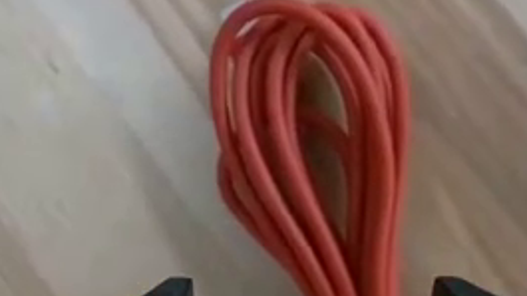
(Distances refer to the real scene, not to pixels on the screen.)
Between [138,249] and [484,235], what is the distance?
0.235ft

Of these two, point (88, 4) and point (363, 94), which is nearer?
point (363, 94)

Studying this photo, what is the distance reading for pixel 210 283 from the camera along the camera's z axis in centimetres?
13.5

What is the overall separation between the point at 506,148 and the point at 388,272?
0.037 m

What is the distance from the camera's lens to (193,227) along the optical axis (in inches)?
5.35

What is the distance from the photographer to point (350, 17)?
114 millimetres

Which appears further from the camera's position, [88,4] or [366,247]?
[88,4]

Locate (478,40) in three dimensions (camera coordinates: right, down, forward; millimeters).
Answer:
(43, -21, 131)

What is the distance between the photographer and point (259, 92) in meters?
0.117

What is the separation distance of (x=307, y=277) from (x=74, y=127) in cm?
6.1

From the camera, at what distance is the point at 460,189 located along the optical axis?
0.425 feet

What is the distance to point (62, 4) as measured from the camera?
0.142 meters

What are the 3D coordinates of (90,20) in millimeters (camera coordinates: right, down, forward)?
(-37, -27, 141)

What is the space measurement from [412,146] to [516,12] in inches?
1.31

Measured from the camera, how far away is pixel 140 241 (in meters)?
0.137

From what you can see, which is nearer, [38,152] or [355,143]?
[355,143]

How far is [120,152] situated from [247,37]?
4.1cm

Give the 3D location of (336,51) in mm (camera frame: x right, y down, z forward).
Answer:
(13, -17, 113)

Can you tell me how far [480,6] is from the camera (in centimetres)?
13.1

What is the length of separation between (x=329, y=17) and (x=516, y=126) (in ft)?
0.151

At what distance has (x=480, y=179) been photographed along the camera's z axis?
129 mm
